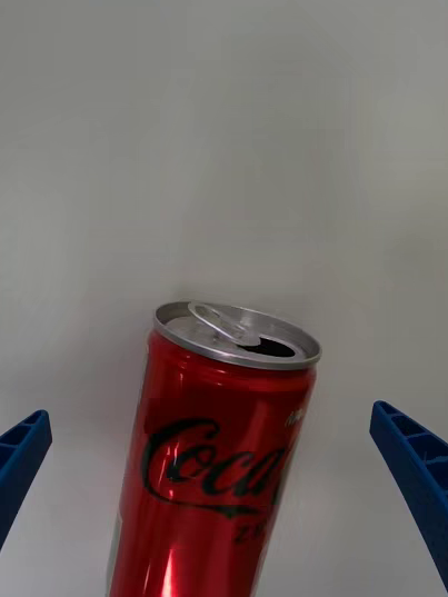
**Question:** Can you tell if the spot at 211,58 is more than 30 centimetres away from the camera? (yes/no)
**Answer:** no

**Question:** Work out how far the spot at 308,365 is from the camera's viewpoint. Roughly is fine. Spell it out.
**Answer:** twelve centimetres

**Question:** Distance of the spot at 308,365 relative to the spot at 80,325? Roughly is fine. Spell it out.
**Answer:** eight centimetres

